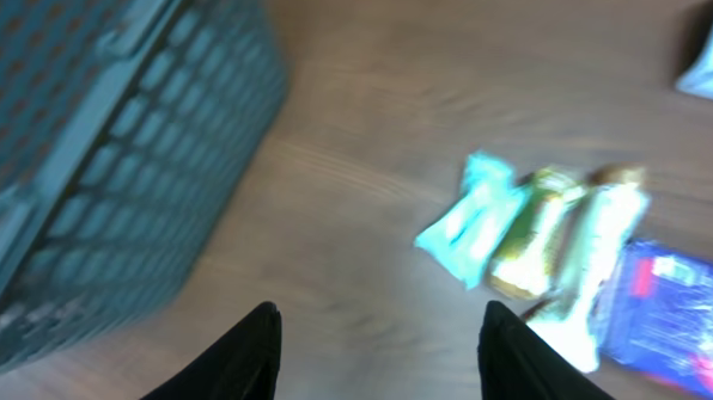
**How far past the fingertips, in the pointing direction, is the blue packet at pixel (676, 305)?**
Approx. 20.0 cm.

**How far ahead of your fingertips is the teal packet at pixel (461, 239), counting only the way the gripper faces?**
It's 28.0 cm.

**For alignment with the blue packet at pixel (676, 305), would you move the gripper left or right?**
For the blue packet at pixel (676, 305), it's right.

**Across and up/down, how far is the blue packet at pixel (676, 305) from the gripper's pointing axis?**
Move 28.0 cm right and 18.2 cm down.

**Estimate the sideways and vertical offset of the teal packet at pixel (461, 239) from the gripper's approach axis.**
Move the gripper 9.4 cm right and 16.3 cm down.

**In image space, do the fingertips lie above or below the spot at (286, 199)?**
The fingertips appear below the spot at (286, 199) in the image.

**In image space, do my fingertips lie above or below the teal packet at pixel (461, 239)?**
The fingertips appear below the teal packet at pixel (461, 239) in the shot.

